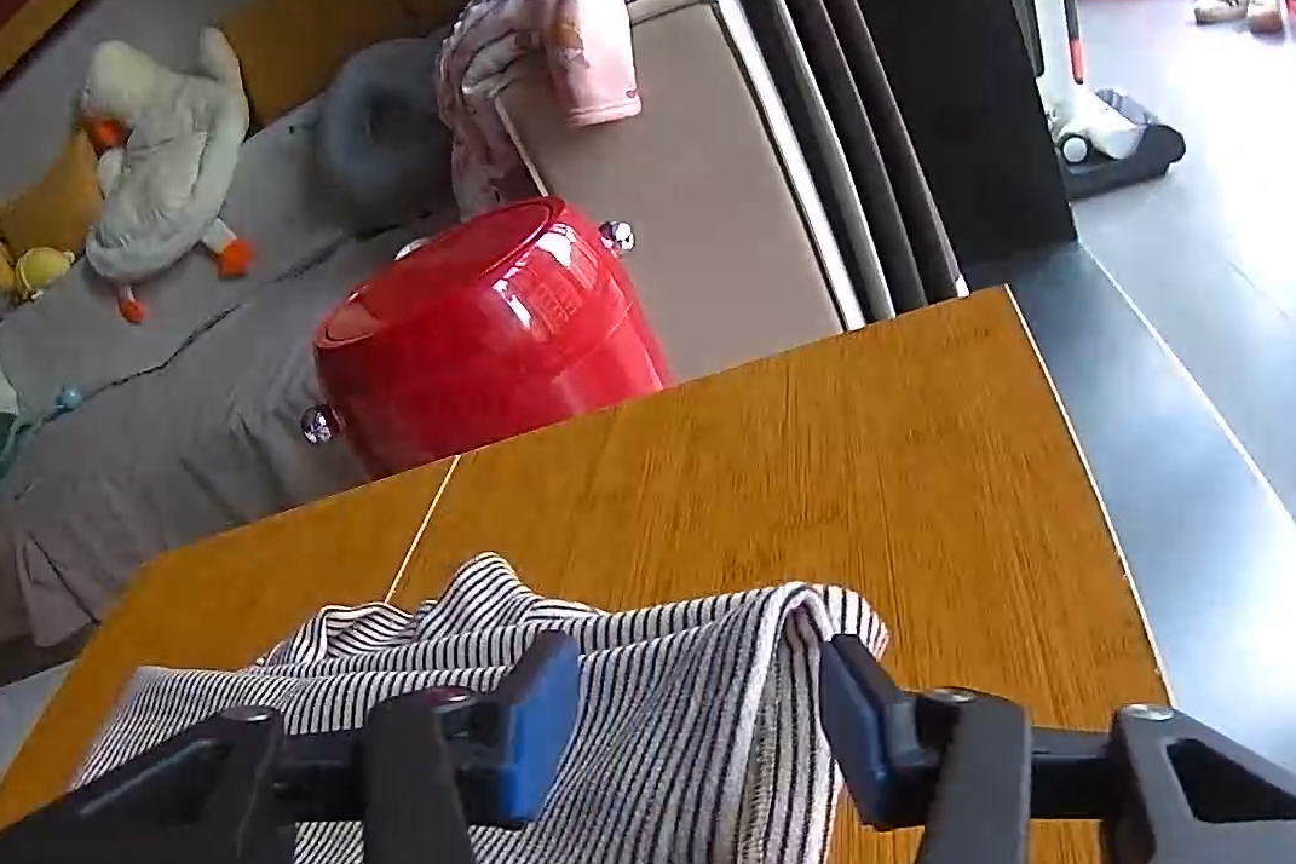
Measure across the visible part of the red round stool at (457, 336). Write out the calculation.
Actual span ≈ 24.5 cm
Endpoints: (321, 380), (629, 282)
Span in pixels = √((629 - 321)² + (380 - 282)²) = 323 px
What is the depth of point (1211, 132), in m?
1.614
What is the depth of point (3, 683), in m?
1.388
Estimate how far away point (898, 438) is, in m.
0.308
